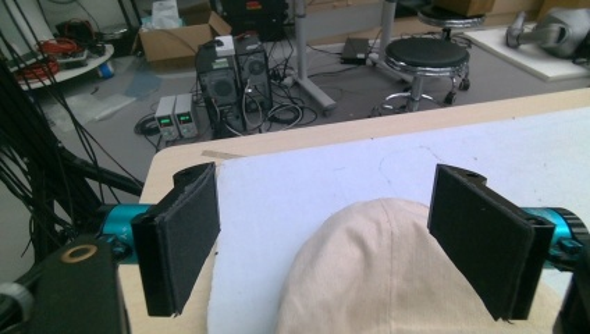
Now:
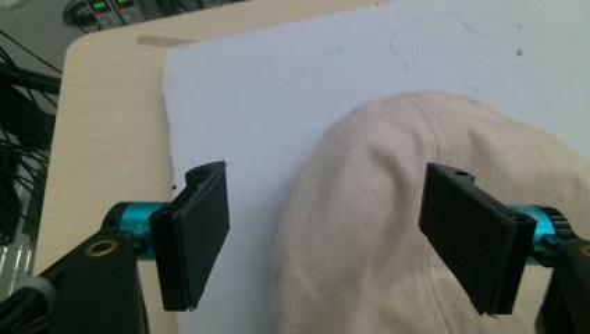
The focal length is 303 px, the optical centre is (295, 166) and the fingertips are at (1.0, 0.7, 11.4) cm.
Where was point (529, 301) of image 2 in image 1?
out of view
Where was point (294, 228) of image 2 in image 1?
[294, 274]
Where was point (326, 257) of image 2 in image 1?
[312, 290]
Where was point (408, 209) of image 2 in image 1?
[372, 271]
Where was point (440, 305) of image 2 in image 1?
out of view
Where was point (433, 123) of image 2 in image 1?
[390, 216]
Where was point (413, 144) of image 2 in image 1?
[376, 228]
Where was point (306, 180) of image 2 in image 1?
[306, 248]
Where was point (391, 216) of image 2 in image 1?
[360, 275]
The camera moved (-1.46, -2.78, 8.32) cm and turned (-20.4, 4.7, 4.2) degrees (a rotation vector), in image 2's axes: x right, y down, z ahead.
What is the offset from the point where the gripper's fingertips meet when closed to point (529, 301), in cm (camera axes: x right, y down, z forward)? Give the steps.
In image 1: out of view, so can't triangulate
Depth by eye ≈ 13.3 cm
Right of the camera = (x - centre x) × depth / focal length = (529 - 295) × 13.3 / 303 = 10.3 cm
Down from the camera = (y - centre y) × depth / focal length = (301 - 166) × 13.3 / 303 = 5.9 cm
From the fingertips = (right, down, depth) - fingertips = (10.3, 5.9, 13.3) - (1.0, 0.7, 11.4) = (9.3, 5.2, 1.9) cm
Is that point where the fingertips would close? no
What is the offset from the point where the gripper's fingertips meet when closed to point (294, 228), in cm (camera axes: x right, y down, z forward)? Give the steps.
In image 1: (294, 274)
Lens distortion: small
Corrected for the turn = (294, 274) rotated by (20.4, -4.7, -4.2) degrees = (273, 163)
Parallax in y = 163 - 228 = -65 px
Pixels from centre = 163 - 166 = -3 px
Depth = (focal length × move down - pixels from centre × move ahead) / parallax = (303 × (-2.78) - (-3) × 8.32) / (-65) = (-842.34 - (-24.96)) / (-65) = -817.38 / (-65) = 12.6 cm
Right of the camera = (x - centre x) × depth / focal length = (294 - 295) × 12.6 / 303 = 0.0 cm
Down from the camera = (y - centre y) × depth / focal length = (228 - 166) × 12.6 / 303 = 2.6 cm
From the fingertips = (right, down, depth) - fingertips = (0.0, 2.6, 12.6) - (1.0, 0.7, 11.4) = (-1.0, 1.9, 1.2) cm
Is that point where the fingertips would close? no
